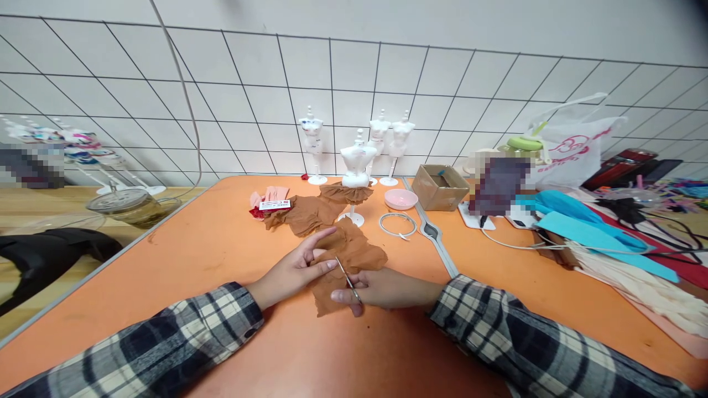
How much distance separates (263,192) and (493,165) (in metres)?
0.591

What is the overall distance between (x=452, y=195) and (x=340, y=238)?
0.290 metres

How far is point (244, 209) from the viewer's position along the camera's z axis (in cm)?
42.6

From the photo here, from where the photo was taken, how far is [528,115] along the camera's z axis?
1.512 feet

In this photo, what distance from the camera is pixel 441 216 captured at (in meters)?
0.452

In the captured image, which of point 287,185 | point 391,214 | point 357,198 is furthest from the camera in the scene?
point 287,185

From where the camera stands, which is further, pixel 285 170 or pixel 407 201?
pixel 285 170

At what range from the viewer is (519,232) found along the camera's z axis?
0.415 meters

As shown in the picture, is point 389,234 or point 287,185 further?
point 287,185

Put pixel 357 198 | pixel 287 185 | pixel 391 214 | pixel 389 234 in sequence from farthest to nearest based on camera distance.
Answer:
pixel 287 185
pixel 391 214
pixel 389 234
pixel 357 198

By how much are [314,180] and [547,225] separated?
24.51 inches

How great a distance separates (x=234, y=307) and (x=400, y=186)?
515 millimetres

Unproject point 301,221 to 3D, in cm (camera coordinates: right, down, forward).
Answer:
(-13.2, 6.2, 39.2)

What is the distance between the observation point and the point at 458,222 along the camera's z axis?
432 millimetres

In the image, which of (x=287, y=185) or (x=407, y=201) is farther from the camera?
(x=287, y=185)

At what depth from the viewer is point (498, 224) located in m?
0.434

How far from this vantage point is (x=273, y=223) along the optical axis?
376 mm

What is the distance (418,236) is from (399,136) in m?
0.322

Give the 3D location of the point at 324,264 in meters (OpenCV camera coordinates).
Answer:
(-0.053, 0.124, 0.256)

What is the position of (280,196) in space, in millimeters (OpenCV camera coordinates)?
(-222, -20, 479)

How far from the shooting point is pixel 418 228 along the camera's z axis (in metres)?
0.405

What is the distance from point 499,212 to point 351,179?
14.12 inches

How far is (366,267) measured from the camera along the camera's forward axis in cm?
23.8
